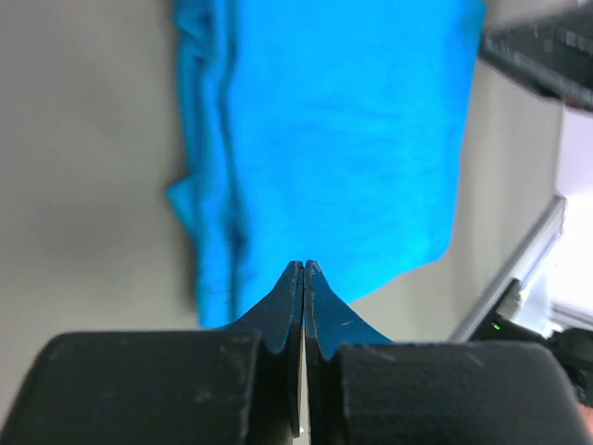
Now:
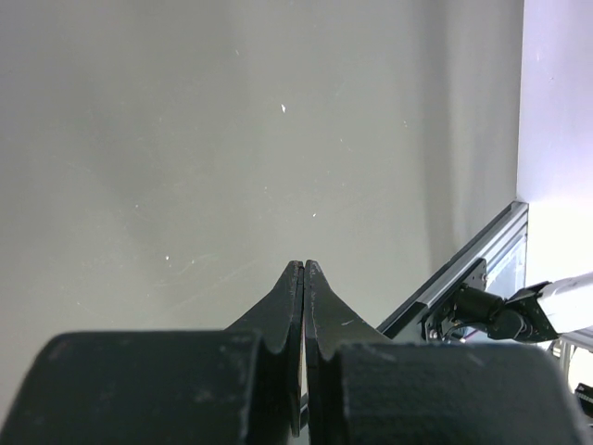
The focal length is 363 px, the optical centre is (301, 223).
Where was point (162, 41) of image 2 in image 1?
[38, 206]
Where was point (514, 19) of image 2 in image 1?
out of view
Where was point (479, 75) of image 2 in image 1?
hidden
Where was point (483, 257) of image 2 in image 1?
[517, 276]
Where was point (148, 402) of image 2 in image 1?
on the gripper
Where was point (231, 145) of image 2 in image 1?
[190, 302]
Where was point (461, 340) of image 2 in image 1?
on the gripper
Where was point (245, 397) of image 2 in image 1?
on the gripper
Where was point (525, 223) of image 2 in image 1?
[561, 220]
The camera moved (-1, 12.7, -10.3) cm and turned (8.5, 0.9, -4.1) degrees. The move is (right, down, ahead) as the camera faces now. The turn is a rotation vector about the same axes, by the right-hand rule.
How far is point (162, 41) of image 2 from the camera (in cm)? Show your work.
In image 1: (38, 206)
Lens distortion: small
Without the rotation = (38, 206) rotated by (-8.5, -0.9, 4.1) degrees = (29, 241)
Parallax in y = 241 − 41 = 200 px
Pixels from centre = 241 − 223 = 18 px
Depth = (focal length × move down − pixels from centre × move ahead) ÷ parallax = (363 × 12.7 − 18 × (-10.3)) ÷ 200 = (4610.1 − (-185.4)) ÷ 200 = 4795.5 ÷ 200 = 24.0 cm
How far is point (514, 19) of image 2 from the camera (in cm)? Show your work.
In image 1: out of view, so can't triangulate
Depth ≈ 56.2 cm
